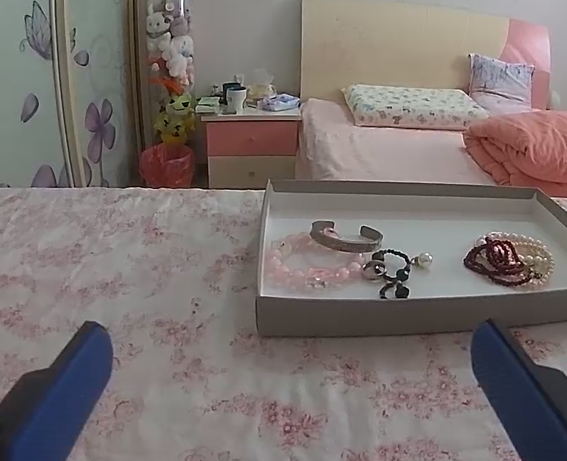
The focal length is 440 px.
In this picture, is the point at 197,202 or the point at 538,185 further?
the point at 538,185

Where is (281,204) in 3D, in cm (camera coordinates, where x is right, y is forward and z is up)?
(-0.3, 46.0, 2.8)

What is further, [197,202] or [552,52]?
[552,52]

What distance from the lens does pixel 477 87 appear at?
81.50 inches

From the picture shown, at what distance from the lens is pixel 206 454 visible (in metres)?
0.211

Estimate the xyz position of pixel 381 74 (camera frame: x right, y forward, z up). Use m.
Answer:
(0.513, 2.138, 0.809)

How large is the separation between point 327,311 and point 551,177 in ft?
3.842

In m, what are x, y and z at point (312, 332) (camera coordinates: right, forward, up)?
(0.020, 0.293, -0.069)

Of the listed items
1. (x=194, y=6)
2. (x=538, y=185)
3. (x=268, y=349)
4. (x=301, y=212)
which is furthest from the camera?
(x=194, y=6)

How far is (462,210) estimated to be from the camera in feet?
1.528

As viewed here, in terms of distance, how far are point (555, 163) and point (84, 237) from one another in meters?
1.258

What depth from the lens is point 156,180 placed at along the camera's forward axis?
6.441 feet

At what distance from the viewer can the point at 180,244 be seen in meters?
0.406

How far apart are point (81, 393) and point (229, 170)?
2023mm

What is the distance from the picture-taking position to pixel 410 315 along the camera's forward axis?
0.934 feet

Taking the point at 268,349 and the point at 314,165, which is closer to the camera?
the point at 268,349

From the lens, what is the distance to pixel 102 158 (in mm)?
1770

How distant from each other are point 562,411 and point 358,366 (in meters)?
0.213

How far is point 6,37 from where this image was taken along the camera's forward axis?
3.205ft

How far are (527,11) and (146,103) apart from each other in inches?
89.40

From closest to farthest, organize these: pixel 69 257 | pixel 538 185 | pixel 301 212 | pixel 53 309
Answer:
pixel 53 309
pixel 69 257
pixel 301 212
pixel 538 185

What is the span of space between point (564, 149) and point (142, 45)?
6.673 ft

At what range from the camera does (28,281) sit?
33.7 cm
